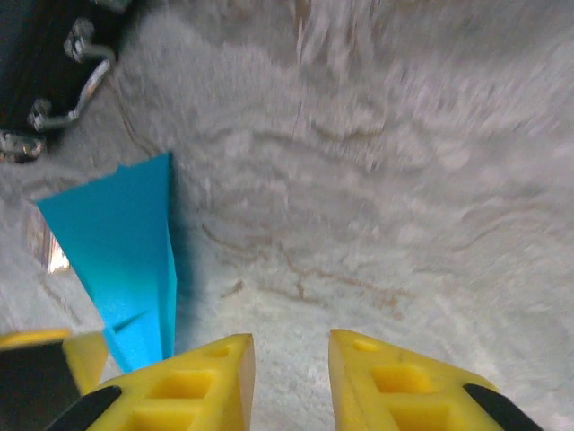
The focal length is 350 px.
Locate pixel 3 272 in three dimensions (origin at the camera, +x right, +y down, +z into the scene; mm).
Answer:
(-410, 81, 498)

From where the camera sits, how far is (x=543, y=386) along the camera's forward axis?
0.13 m

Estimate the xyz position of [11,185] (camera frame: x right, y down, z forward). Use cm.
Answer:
(-37.6, -4.1, 47.0)

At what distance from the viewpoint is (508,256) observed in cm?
13.5

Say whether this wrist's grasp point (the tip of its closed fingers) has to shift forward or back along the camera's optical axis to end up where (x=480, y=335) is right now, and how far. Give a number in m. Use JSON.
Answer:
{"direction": "forward", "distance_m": 0.048}

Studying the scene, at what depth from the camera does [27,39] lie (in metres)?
0.26

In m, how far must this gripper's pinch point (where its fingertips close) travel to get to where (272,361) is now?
0.12

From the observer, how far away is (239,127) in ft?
0.71

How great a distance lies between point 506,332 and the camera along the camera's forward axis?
0.446 ft

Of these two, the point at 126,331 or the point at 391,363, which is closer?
the point at 391,363

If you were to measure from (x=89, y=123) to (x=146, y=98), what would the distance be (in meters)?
0.10

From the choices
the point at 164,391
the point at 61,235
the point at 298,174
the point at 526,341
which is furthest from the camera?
the point at 61,235

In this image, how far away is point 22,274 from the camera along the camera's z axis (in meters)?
0.45

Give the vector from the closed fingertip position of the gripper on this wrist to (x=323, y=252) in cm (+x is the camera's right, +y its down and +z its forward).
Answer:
(1.7, -1.6, 9.1)

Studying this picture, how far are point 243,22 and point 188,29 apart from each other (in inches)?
2.12

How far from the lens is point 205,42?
0.23 m

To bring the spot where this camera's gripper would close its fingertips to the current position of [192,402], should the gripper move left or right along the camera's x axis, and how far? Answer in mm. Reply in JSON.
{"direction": "left", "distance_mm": 17}

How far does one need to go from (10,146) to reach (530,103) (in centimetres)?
42.2

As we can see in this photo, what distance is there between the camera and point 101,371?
0.621 ft

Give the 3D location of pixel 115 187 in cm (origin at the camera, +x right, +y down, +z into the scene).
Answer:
(-12.1, -2.0, 24.5)

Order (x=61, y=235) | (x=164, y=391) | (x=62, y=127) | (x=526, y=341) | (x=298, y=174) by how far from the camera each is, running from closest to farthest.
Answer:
(x=164, y=391), (x=526, y=341), (x=298, y=174), (x=61, y=235), (x=62, y=127)

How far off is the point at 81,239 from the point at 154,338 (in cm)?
8.2

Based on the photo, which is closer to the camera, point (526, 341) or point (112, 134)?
point (526, 341)

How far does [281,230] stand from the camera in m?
0.20

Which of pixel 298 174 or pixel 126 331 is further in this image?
pixel 126 331

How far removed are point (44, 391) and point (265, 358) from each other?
0.11m

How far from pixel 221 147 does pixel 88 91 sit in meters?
0.18
